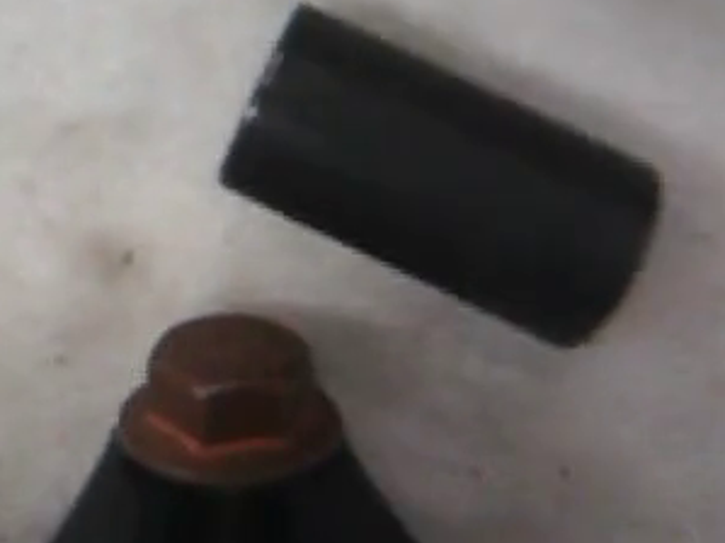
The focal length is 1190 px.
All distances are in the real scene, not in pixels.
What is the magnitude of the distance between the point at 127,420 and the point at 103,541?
2.1 centimetres

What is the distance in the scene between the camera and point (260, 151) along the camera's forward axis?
0.317 ft

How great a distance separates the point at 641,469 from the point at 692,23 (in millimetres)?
44

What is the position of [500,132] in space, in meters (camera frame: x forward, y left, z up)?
(0.099, -0.011, 0.012)

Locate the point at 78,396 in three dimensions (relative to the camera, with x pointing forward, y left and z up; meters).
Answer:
(0.121, 0.029, -0.013)

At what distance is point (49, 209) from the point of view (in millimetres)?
115

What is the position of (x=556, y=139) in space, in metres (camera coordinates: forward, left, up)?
(0.101, -0.016, 0.011)

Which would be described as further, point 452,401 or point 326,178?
point 452,401

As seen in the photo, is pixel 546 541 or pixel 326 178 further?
pixel 546 541

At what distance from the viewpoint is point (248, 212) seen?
11.4cm

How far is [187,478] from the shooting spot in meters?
0.10

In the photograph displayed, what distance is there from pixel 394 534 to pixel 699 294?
0.04 m

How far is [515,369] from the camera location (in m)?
0.12

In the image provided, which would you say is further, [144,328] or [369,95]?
[144,328]

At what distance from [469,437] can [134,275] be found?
0.04m

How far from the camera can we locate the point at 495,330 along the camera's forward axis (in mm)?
118

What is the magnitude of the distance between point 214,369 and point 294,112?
0.03 metres

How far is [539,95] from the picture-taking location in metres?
0.11

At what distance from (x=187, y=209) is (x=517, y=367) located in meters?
0.04

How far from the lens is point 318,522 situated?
9.6cm

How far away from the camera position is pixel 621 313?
0.384 feet
